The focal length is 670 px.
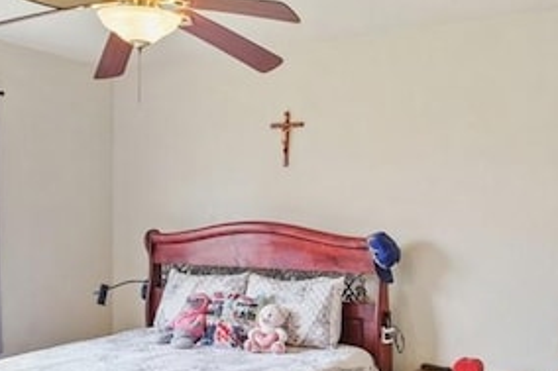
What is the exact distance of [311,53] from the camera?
4.20 m

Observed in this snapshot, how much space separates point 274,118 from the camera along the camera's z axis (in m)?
4.34

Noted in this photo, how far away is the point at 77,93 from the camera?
15.7 ft

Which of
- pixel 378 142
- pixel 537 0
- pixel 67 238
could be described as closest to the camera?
pixel 537 0

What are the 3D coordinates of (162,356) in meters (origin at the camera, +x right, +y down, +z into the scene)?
(-0.59, 0.88, 3.43)

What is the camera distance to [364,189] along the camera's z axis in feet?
13.1

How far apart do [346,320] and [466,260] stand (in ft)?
2.50

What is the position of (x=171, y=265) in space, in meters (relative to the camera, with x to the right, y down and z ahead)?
(-0.71, 0.54, 4.51)

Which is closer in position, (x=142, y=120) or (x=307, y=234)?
(x=307, y=234)

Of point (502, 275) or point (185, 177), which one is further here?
point (185, 177)

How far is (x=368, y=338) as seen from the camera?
376cm

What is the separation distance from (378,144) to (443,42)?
2.22ft

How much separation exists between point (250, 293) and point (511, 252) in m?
1.48

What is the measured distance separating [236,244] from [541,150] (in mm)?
1885

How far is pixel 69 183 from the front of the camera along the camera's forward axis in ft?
15.4

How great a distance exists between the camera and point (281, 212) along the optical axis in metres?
4.27

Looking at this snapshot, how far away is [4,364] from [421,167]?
241 centimetres

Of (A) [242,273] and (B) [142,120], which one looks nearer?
(A) [242,273]

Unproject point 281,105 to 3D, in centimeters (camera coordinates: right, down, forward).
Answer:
(2, -51, 432)

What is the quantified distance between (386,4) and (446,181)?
1.02m

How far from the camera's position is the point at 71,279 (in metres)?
4.69

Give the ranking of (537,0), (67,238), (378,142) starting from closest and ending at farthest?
(537,0)
(378,142)
(67,238)

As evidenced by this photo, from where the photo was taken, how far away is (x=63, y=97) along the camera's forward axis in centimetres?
467
